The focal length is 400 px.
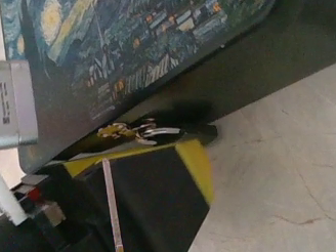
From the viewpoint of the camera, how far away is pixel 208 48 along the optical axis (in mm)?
163

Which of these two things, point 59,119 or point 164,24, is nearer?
point 164,24

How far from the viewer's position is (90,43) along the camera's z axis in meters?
0.230

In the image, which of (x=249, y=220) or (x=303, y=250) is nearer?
(x=303, y=250)

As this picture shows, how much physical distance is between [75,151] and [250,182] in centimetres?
11.2

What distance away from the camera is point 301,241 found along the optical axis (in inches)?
8.90

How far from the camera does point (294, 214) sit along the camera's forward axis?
23.0 cm

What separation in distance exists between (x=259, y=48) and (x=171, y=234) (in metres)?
0.088

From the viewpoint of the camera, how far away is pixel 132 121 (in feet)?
0.728

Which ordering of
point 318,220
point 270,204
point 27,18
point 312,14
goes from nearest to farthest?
point 312,14
point 318,220
point 270,204
point 27,18

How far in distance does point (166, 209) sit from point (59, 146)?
0.105 m

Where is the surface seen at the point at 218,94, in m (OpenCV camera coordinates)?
(0.025, -0.016, 0.212)

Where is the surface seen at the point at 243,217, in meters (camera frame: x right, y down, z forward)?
(0.046, 0.057, 0.255)

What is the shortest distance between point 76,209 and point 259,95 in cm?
12.1

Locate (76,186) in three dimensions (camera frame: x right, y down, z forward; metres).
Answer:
(-0.045, 0.029, 0.193)

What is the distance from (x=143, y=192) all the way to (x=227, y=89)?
0.072m

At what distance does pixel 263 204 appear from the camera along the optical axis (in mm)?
244

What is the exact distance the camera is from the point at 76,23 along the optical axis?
0.243m

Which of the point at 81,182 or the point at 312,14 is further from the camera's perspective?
the point at 81,182

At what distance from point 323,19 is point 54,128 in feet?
0.573

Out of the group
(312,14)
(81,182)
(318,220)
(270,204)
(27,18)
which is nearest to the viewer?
(312,14)

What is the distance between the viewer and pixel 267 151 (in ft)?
0.798

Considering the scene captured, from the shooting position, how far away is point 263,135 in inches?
9.65
